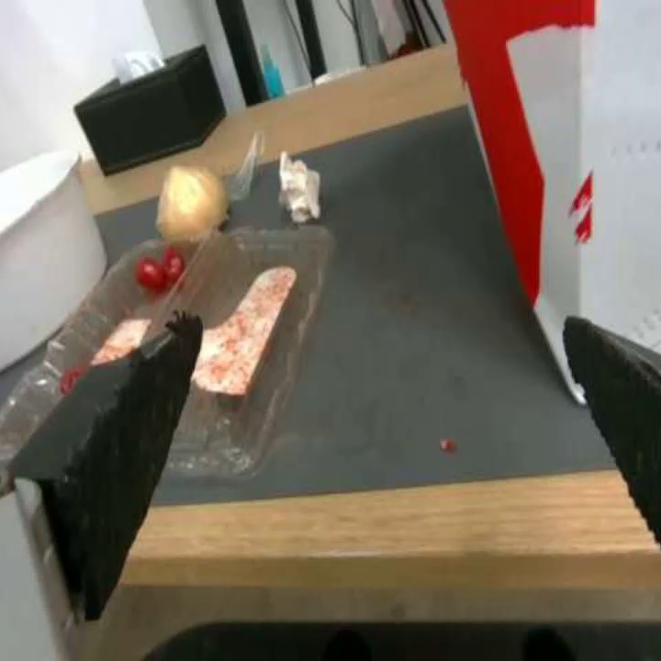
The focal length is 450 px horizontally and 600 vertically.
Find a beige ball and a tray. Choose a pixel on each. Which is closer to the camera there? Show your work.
Beige ball: pixel (194, 203), depth ≈ 46.6 cm
Tray: pixel (221, 439), depth ≈ 28.8 cm
Compare the depths: 28.8 < 46.6
Closer: tray
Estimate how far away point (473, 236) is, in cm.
35.0
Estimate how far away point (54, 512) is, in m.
0.072
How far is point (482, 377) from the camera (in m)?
0.259
